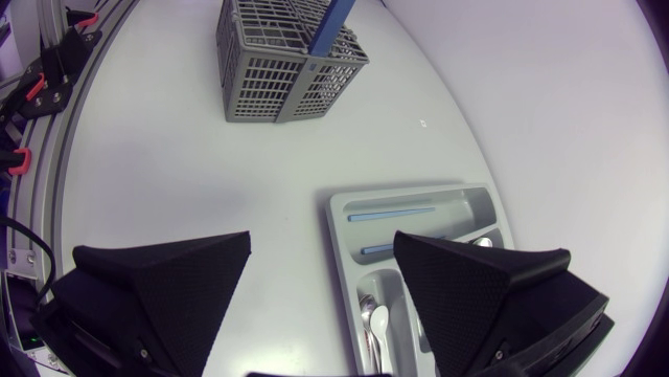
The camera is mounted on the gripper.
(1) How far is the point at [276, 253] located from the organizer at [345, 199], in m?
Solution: 0.095 metres
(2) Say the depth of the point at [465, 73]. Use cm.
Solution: 60.7 centimetres
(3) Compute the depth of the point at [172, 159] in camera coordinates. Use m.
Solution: 0.223 metres
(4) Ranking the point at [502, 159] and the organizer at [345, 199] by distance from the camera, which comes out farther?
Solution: the point at [502, 159]
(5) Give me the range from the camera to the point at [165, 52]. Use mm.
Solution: 269 millimetres
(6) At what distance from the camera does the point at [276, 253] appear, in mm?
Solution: 234 millimetres
